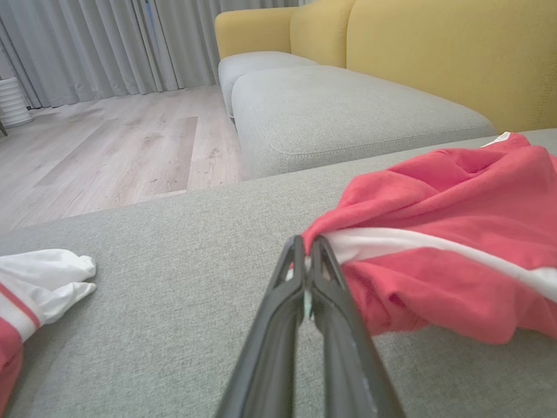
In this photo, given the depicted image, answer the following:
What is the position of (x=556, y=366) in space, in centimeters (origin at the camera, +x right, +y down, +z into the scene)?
(15.1, 8.6, 13.1)

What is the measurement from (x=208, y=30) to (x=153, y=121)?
5.050 feet

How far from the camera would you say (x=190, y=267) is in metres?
0.232

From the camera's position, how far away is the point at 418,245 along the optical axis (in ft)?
0.342

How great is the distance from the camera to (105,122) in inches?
91.48

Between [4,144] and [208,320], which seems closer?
[208,320]

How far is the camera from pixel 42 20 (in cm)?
281.2

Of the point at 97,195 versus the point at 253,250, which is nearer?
the point at 253,250

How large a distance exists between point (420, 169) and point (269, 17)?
2650 millimetres

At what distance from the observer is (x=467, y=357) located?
0.143 m

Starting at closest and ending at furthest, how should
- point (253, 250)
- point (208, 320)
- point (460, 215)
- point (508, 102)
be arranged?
point (460, 215) < point (208, 320) < point (253, 250) < point (508, 102)

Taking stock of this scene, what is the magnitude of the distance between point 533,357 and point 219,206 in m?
0.287

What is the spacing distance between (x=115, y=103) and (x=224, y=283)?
3268 millimetres

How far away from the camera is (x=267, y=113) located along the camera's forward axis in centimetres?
74.6

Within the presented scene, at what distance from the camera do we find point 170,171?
1.372 m

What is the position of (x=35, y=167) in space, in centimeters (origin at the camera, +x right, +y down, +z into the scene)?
(-129.9, -22.2, 161.1)

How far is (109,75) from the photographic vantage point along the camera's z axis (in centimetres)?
313.6

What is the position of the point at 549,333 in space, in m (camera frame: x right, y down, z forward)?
(0.138, 0.064, 0.125)

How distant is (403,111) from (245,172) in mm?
777

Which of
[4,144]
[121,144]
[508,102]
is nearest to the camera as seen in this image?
[508,102]

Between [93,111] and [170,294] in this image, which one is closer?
[170,294]

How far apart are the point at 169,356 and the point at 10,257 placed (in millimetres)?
130

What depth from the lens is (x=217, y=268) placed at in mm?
227
